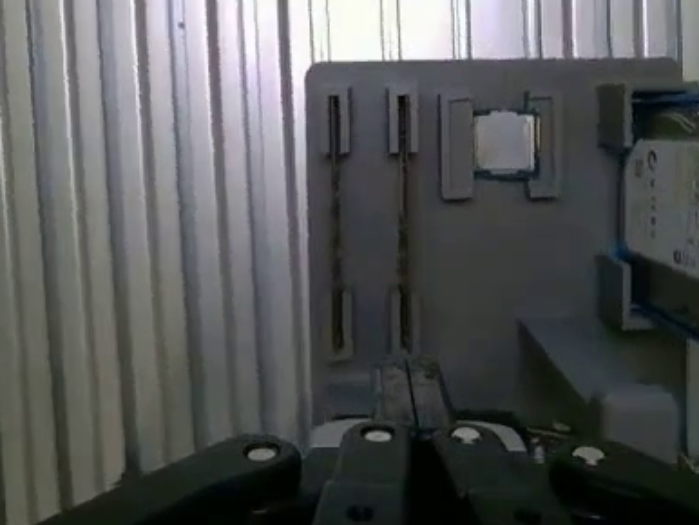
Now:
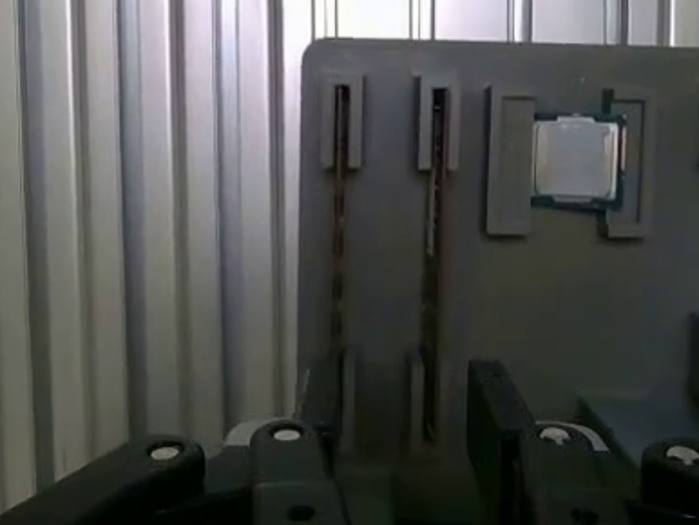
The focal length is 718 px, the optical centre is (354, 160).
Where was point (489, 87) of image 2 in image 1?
[439, 94]
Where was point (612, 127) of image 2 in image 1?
[529, 118]
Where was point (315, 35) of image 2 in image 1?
[314, 60]
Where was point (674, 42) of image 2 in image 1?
[576, 54]
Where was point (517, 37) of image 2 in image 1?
[460, 53]
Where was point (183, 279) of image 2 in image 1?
[225, 242]
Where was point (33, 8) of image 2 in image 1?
[109, 49]
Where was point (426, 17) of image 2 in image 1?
[394, 41]
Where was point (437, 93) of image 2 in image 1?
[401, 98]
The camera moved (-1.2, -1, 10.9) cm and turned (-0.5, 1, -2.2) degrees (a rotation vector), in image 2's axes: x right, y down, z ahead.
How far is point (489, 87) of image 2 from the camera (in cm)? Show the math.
Match in image 1: (439, 94)
Lens distortion: small
With the camera's turn undone = (439, 94) rotated by (0.5, -1, 2.2) degrees = (429, 91)
Parallax in x = 429 - 489 = -60 px
Pixels from centre = 429 - 354 = 75 px
Depth = (focal length * move right - pixels from centre * move ahead) / parallax = (718 * (-1.2) - 75 * 10.9) / (-60) = (-861.6 - 817.5) / (-60) = -1679.1 / (-60) = 28.0 cm
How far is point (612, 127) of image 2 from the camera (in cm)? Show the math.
Match in image 1: (529, 118)
Lens distortion: small
With the camera's turn undone = (529, 118) rotated by (0.5, -1, 2.2) degrees = (517, 118)
Parallax in x = 517 - 612 = -95 px
Pixels from centre = 517 - 354 = 163 px
Depth = (focal length * move right - pixels from centre * move ahead) / parallax = (718 * (-1.2) - 163 * 10.9) / (-95) = (-861.6 - 1776.7) / (-95) = -2638.3 / (-95) = 27.8 cm
